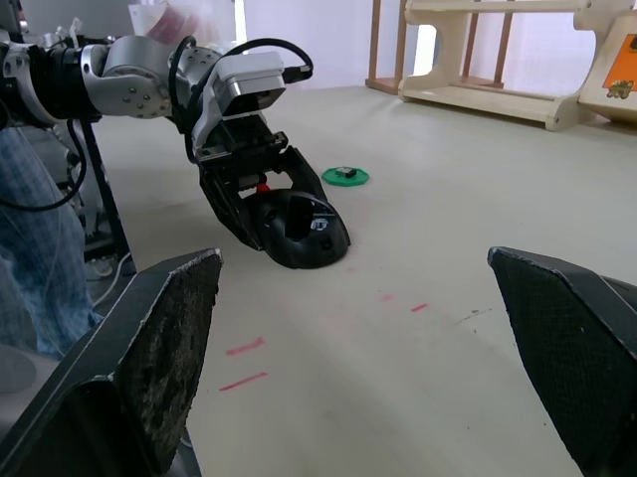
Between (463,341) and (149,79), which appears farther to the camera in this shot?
(149,79)

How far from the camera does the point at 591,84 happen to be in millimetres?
567

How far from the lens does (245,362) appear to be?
7.32 inches

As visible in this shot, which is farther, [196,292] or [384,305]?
[384,305]

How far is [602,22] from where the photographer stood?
0.534 meters

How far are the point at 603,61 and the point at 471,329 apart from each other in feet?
1.839

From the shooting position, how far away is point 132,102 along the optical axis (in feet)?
1.078

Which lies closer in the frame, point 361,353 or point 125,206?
point 361,353

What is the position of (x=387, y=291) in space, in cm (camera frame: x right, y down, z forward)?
(4.2, 3.4, 23.7)

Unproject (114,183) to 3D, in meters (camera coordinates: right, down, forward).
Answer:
(-0.200, -0.052, 0.382)

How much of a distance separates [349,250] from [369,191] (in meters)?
0.113

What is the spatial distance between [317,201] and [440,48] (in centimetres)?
66.6

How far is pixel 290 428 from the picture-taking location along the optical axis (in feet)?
0.507

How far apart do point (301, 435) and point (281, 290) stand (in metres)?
0.096

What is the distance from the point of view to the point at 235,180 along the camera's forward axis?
292 mm

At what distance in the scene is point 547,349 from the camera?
0.077 m

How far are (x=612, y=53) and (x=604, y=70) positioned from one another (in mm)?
22

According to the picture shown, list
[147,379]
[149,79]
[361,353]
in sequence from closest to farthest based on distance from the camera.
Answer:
1. [147,379]
2. [361,353]
3. [149,79]

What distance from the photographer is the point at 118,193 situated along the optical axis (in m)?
0.361

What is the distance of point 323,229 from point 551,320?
19.5 centimetres

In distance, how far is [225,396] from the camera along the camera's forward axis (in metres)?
0.168

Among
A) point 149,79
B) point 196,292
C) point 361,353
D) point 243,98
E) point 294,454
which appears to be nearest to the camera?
point 196,292

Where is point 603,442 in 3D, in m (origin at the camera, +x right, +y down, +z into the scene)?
(0.046, 0.033, 0.062)
